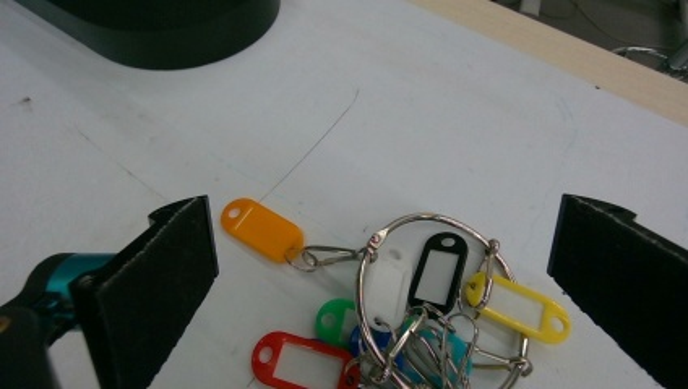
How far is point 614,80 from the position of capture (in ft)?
0.835

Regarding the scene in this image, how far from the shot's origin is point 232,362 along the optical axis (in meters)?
0.154

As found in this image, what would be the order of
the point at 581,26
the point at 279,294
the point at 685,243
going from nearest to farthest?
the point at 279,294 < the point at 685,243 < the point at 581,26

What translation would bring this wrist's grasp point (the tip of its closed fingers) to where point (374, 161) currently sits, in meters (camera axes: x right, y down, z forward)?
(0.009, -0.026, 0.098)

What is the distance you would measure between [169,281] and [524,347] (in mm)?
157

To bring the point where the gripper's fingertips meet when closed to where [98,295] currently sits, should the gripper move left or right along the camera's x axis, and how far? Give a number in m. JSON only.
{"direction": "left", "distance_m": 0.047}

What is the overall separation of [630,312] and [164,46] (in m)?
0.258

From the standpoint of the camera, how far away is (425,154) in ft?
0.703

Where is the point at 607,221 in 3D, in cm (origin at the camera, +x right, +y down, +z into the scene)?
(5.7, 0.6, 7.6)

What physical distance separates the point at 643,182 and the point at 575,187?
0.044m

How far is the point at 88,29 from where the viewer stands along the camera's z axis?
0.730 feet

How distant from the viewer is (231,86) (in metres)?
0.235

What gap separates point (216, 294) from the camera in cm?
16.8

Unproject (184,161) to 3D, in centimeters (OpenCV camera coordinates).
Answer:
(-9.3, -1.9, 20.5)

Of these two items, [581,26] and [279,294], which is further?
[581,26]

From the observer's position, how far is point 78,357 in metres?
0.153

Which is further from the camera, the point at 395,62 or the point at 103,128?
the point at 395,62

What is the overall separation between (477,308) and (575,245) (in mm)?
89

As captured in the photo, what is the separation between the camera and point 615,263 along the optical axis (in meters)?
0.074

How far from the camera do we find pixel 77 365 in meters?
0.151

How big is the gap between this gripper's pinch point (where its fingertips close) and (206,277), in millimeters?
52

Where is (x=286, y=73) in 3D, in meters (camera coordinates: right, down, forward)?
(-0.039, -0.083, 0.243)

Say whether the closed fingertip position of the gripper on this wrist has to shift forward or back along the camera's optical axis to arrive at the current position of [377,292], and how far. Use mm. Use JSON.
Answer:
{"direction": "forward", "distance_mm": 52}

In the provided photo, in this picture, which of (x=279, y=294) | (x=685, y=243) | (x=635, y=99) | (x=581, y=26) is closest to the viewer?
(x=279, y=294)

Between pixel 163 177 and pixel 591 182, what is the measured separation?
0.823 feet

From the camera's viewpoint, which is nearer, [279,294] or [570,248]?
[570,248]

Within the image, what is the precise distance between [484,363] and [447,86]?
174 millimetres
